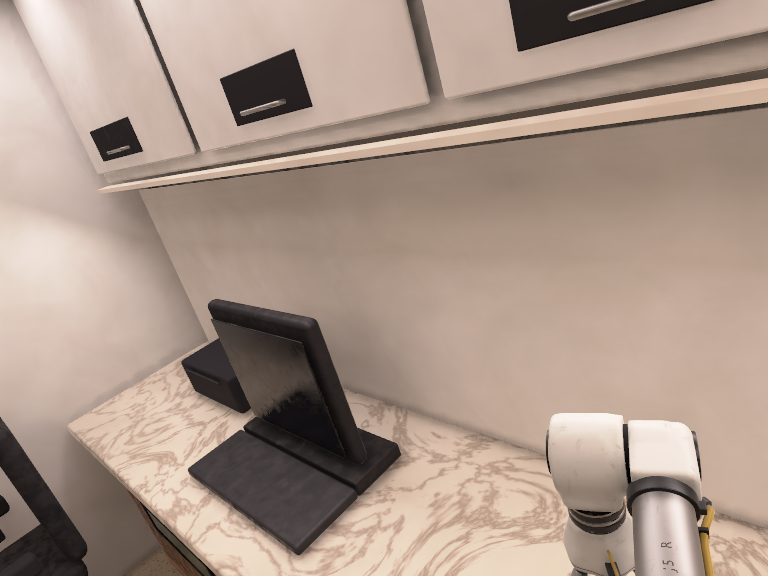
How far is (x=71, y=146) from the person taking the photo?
8.170 ft

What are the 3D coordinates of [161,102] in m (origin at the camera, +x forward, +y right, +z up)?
(1.748, -0.720, 0.600)

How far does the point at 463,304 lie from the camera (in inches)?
56.32

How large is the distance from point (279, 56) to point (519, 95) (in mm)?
609

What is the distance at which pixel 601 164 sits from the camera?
3.297 ft

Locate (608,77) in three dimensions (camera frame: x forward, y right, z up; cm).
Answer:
(83.1, 34.5, 32.4)

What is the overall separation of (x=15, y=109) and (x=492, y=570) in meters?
2.566

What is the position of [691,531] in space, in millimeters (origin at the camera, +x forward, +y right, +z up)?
(443, 252, -200)

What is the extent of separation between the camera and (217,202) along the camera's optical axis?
2.099m

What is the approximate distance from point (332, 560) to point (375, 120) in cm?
108.4

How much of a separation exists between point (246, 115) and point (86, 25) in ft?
2.876

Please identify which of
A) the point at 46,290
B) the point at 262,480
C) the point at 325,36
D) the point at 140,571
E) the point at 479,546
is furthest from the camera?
the point at 140,571

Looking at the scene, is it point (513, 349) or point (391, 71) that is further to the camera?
point (513, 349)

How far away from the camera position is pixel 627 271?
1.069m

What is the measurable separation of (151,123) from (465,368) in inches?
52.98

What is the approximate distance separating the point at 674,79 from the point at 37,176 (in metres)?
2.559

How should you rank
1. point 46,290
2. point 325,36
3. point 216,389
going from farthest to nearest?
point 46,290 > point 216,389 > point 325,36

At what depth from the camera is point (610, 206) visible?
1.031 m

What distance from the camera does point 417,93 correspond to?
104.5cm

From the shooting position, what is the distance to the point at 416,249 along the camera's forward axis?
1455 mm

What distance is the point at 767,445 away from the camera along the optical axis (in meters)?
1.040

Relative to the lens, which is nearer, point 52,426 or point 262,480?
point 262,480

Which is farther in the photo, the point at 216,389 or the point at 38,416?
the point at 38,416
